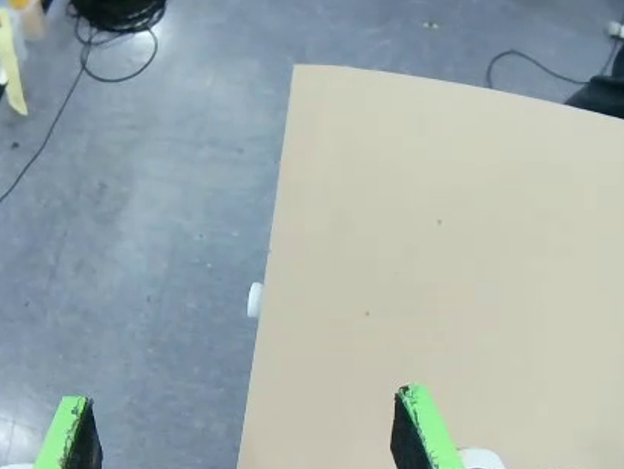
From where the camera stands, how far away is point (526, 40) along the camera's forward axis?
1779mm

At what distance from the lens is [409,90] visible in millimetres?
483

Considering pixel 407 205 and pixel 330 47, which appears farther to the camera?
pixel 330 47

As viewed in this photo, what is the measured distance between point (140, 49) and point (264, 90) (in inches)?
17.81

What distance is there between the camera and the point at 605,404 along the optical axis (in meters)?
0.38

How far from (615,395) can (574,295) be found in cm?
8.9

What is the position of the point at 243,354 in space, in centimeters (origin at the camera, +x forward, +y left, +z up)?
(130.1, 16.2, -29.0)

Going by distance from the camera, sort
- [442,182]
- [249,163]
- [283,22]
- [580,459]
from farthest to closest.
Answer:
[283,22] → [249,163] → [442,182] → [580,459]

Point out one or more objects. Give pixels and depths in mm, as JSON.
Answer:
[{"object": "floor", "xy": [119, 264], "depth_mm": 1372}]

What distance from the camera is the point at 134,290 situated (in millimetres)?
1347

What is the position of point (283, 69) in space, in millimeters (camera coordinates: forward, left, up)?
(1649, 83, 511)

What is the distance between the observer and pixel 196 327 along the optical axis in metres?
1.32

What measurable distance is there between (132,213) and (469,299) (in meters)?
1.20

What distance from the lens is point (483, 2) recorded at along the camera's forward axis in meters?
1.84

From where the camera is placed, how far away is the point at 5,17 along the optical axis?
1.32 meters

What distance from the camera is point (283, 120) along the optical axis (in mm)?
1569

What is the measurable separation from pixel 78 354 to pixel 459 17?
5.325 feet

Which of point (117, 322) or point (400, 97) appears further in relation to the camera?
point (117, 322)
